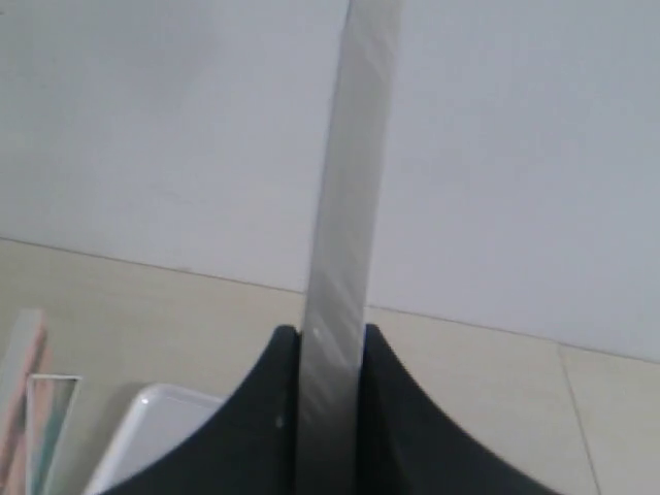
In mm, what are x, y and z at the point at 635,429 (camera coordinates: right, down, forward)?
(431, 286, 719)

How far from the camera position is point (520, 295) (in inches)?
27.89

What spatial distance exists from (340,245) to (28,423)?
44.1 cm

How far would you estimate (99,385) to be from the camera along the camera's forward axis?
0.616 meters

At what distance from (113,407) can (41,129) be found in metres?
0.331

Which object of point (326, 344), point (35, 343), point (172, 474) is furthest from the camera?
point (35, 343)

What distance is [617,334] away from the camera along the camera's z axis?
752mm

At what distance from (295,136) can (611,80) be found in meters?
0.308

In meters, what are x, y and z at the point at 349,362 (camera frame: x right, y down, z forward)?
(0.004, 0.024, 0.089)

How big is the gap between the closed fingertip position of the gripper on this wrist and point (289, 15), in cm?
40.5

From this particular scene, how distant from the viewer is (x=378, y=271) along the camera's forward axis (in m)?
0.699

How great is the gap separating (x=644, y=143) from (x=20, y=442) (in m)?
0.627

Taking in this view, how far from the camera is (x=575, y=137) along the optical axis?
20.52 inches

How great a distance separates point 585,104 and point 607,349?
458mm

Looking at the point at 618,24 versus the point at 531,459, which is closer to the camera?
the point at 618,24

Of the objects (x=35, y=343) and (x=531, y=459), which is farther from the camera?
(x=531, y=459)

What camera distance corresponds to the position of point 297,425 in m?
0.087

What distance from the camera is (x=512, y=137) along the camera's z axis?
52.8cm

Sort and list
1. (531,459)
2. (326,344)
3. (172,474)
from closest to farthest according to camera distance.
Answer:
(172,474) < (326,344) < (531,459)

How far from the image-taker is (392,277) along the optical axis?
2.317 feet

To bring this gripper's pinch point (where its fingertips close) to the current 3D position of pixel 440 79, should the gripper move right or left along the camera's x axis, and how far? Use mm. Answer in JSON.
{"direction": "right", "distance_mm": 108}

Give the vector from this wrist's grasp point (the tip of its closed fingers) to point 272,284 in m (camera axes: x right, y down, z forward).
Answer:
(-0.081, 0.053, 0.623)

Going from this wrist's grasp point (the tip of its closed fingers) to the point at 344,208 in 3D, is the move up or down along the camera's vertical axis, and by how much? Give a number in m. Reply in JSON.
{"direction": "up", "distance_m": 0.035}

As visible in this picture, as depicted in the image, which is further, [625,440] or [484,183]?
[625,440]

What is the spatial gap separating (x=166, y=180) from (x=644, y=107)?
1.694 ft

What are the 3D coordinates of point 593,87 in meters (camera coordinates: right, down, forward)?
(0.247, -0.130, 0.479)

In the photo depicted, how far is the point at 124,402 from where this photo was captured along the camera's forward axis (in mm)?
607
